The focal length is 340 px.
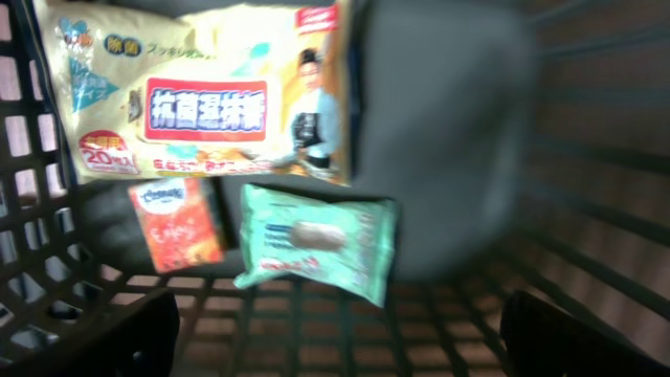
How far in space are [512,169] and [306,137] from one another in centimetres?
17.8

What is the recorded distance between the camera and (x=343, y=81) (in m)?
0.229

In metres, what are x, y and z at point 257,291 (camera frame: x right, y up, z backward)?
(-0.064, -0.082, -0.271)

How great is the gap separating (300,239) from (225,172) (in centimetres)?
7.4

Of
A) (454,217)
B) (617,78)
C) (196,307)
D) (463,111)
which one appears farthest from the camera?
(454,217)

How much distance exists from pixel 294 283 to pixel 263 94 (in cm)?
15.3

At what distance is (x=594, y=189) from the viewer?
0.214 meters

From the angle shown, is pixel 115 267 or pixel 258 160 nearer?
pixel 258 160

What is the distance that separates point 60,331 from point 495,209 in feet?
1.097

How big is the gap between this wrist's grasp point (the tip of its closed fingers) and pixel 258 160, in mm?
154

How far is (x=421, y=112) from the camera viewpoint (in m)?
0.272

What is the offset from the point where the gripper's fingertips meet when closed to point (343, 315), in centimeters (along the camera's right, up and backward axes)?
(0.6, -6.2, -16.1)

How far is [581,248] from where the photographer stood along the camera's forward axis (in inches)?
8.68

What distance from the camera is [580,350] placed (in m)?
0.065

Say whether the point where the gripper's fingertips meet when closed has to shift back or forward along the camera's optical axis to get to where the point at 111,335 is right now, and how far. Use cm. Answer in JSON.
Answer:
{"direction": "back", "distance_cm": 2.2}

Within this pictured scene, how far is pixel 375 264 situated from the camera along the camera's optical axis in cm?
26.7

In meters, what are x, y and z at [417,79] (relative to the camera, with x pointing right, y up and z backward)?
(0.062, 0.086, -0.266)

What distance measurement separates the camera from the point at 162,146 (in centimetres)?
23.0

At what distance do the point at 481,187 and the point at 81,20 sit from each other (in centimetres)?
30.9

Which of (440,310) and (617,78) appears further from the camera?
(440,310)

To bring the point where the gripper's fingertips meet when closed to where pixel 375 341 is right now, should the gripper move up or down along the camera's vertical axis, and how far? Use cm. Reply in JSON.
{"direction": "down", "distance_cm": 7.3}

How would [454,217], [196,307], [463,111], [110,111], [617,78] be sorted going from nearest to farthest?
[617,78] < [110,111] < [196,307] < [463,111] < [454,217]

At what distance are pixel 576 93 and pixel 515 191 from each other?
0.284 ft

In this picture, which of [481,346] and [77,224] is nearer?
[481,346]

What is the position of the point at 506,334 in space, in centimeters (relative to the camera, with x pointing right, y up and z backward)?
(4.6, -4.0, -9.3)

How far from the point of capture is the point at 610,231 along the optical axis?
20.2cm

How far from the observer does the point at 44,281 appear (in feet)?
0.749
